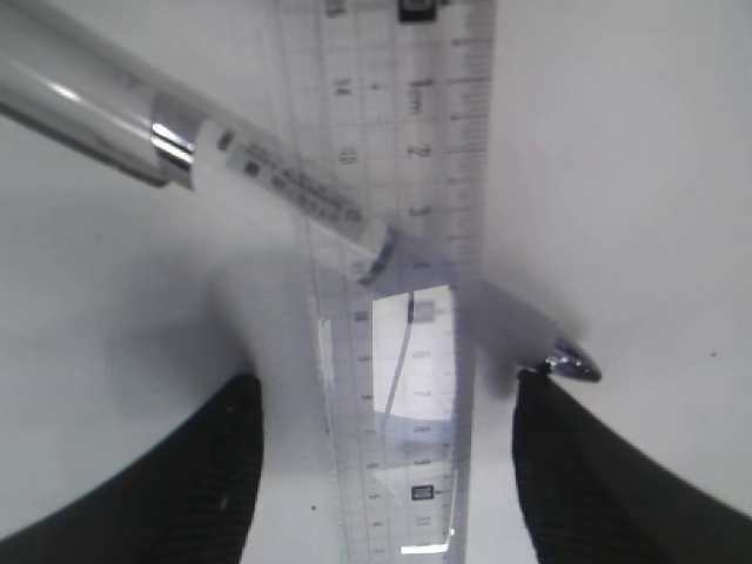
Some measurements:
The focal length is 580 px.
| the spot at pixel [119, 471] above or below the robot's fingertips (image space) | below |
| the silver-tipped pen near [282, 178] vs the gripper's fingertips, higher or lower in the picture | higher |
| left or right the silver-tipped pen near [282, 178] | left |
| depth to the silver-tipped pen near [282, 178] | 9.1 cm |
